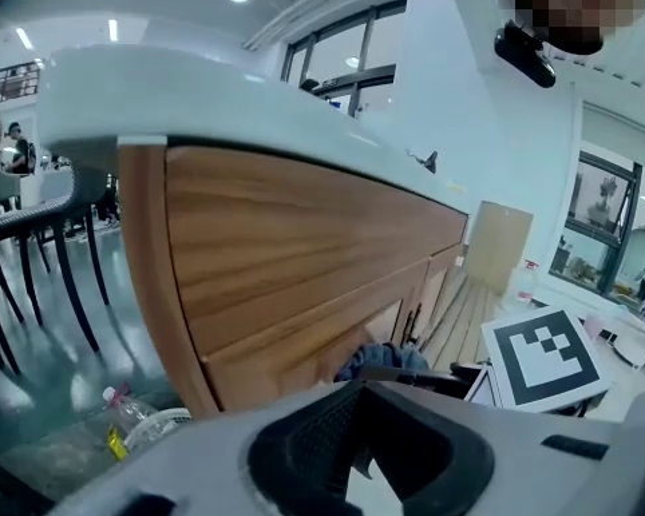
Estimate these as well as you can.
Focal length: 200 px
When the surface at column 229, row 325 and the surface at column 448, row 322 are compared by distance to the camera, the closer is the surface at column 229, row 325.
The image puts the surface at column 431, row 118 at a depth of 205.0 centimetres.
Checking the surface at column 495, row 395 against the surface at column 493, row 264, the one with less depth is the surface at column 495, row 395.
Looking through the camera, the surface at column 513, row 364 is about 7.0 centimetres away.
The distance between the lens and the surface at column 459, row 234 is 40.0 centimetres.
